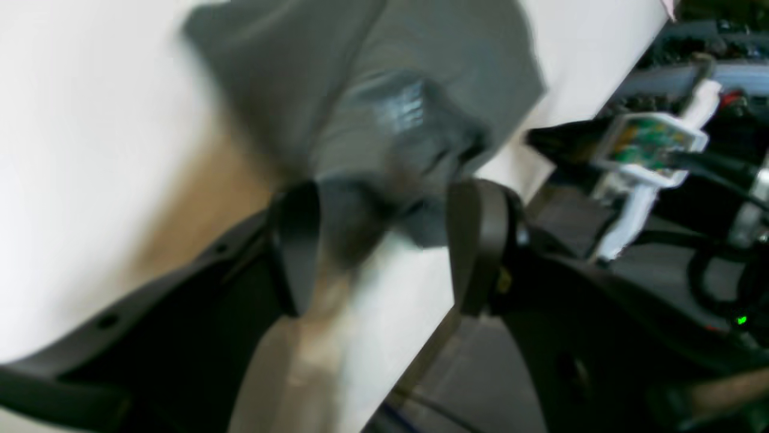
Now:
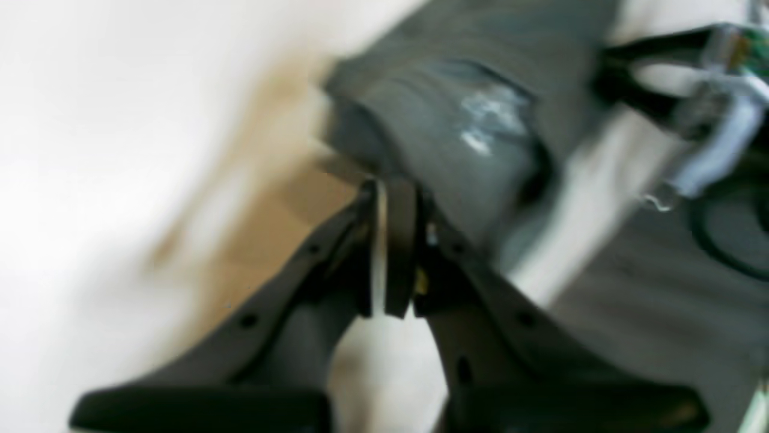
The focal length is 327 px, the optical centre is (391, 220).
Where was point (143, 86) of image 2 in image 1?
out of view
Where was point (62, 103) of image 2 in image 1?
out of view
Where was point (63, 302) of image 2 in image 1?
out of view
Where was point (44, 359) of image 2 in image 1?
out of view
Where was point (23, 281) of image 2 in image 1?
out of view
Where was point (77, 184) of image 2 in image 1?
out of view
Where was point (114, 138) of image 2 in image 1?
out of view
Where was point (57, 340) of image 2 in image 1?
out of view
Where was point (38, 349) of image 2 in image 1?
out of view
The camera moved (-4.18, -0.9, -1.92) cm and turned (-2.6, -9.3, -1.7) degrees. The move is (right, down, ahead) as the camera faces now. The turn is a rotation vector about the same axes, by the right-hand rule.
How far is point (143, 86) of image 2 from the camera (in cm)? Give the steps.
Match in image 1: out of view, so can't triangulate
Depth by eye: about 12.4 cm
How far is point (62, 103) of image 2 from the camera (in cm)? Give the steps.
Match in image 1: out of view, so can't triangulate
Depth by eye: about 11.3 cm
